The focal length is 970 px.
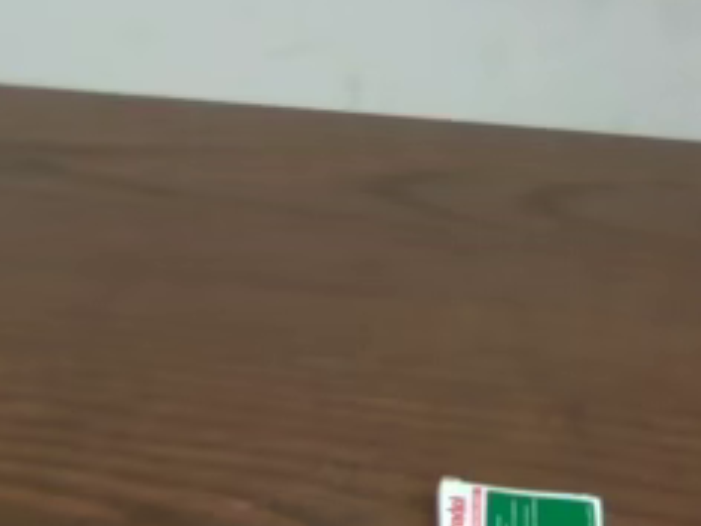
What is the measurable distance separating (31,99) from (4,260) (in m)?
0.20

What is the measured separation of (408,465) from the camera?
1.158ft

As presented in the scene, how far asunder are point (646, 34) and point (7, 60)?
1.322 feet

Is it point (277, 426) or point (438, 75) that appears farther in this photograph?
point (438, 75)

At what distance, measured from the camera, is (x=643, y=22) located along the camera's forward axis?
22.24 inches

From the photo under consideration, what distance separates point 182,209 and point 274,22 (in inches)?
6.07

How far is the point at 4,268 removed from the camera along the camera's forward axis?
0.46 metres

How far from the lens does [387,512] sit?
333mm

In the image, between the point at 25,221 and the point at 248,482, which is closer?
the point at 248,482

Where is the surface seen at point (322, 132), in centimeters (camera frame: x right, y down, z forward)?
(-1.5, -8.0, 59.9)

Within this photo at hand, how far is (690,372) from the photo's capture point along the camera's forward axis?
0.40 meters

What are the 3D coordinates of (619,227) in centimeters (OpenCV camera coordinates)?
(14.5, -1.9, 50.7)

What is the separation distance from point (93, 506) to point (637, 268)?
27.8cm

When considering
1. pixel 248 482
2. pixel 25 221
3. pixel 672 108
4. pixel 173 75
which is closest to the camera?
pixel 248 482

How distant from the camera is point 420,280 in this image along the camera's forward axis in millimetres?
458

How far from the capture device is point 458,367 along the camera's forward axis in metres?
0.40

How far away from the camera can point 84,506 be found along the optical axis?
0.34 metres

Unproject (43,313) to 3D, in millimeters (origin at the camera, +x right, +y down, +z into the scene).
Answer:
(-131, 22, 433)

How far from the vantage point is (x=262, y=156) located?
0.57 m

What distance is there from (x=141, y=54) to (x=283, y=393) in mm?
320

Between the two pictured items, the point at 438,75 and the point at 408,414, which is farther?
the point at 438,75

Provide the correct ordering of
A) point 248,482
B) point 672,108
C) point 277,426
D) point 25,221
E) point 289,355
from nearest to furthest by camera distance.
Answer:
point 248,482 < point 277,426 < point 289,355 < point 25,221 < point 672,108

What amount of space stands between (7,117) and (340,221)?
0.23 meters
